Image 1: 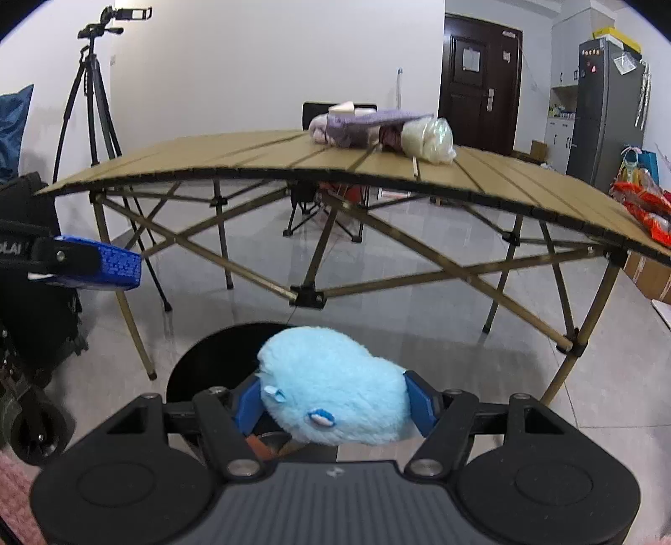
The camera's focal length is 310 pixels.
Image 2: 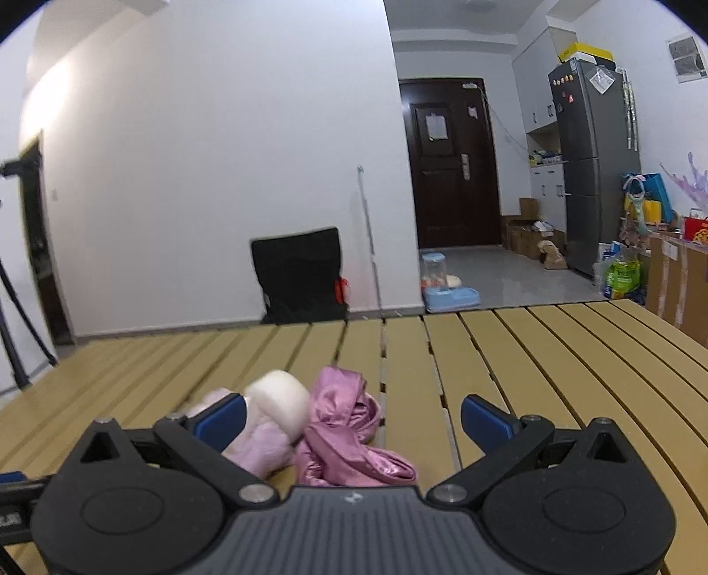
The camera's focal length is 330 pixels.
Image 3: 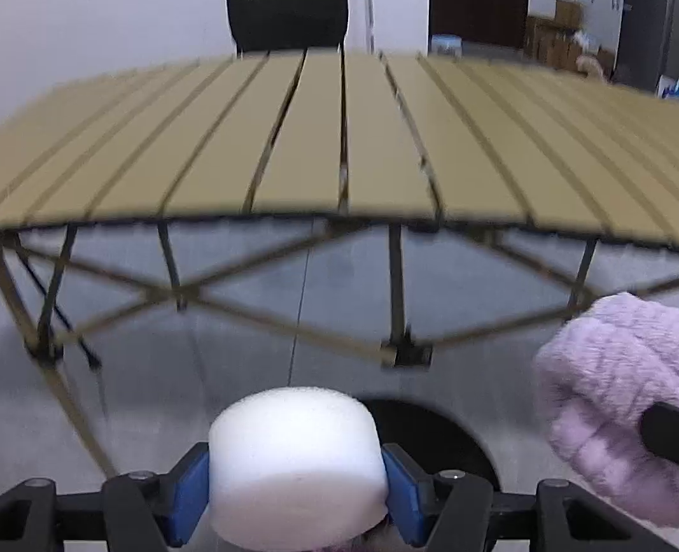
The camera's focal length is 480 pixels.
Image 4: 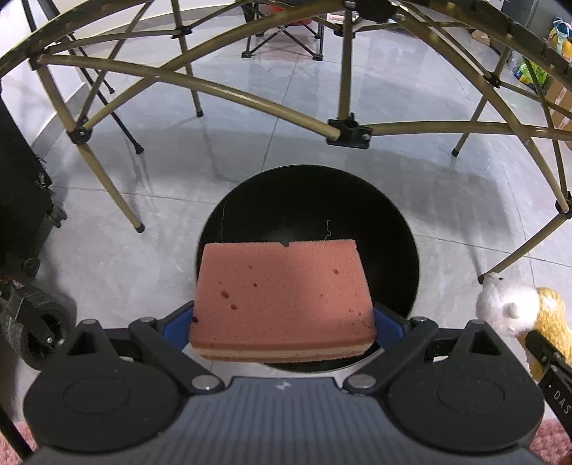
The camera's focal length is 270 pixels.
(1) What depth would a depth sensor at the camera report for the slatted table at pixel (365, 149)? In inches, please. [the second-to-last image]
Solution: 14.6 in
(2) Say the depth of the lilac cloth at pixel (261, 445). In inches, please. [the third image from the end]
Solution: 8.8 in
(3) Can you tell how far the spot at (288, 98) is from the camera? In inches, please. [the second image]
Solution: 56.5 in
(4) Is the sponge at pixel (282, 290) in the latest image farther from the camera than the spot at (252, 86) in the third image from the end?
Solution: No
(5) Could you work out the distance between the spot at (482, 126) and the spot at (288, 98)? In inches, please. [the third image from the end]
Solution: 114.3 in
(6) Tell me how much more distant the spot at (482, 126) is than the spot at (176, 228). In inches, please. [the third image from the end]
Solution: 60.8 in
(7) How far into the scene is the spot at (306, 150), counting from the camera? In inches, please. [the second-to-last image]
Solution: 14.5 in
